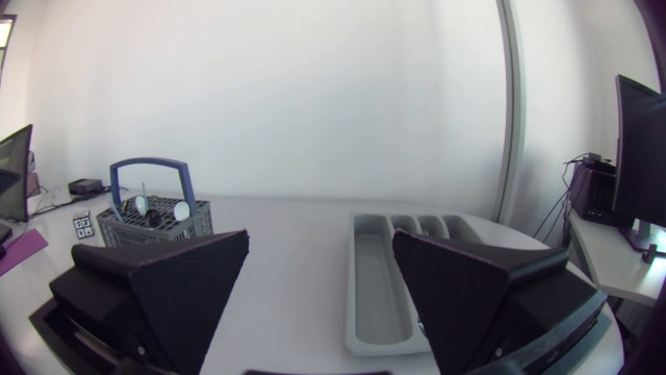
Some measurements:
Looking through the camera, the spot at pixel column 351, row 313 is about 262 millimetres away.
Ranking the spot at pixel column 299, row 285 and the spot at pixel column 366, row 163 by depth, the farther comes out as the spot at pixel column 366, row 163.
Between the spot at pixel column 513, row 141 and the spot at pixel column 466, row 105, the object deeper in the scene is the spot at pixel column 466, row 105.
The spot at pixel column 365, row 67 has a depth from the camera of 721 millimetres.
